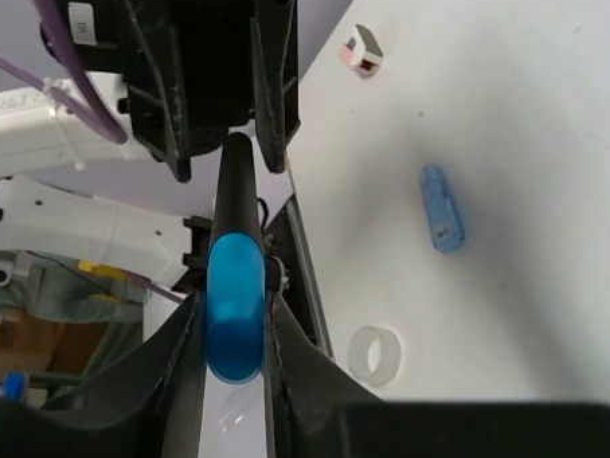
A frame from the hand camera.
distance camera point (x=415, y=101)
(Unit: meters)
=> 0.533 m or so.
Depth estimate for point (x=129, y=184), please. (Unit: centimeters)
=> The camera is 89.1 cm from point (x=129, y=184).
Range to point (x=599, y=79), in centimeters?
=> It's about 37.2 cm away.
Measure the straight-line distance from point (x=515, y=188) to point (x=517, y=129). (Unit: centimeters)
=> 4.8 cm
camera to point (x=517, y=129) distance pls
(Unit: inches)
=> About 16.5 in from the camera.
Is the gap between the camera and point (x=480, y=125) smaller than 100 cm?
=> Yes
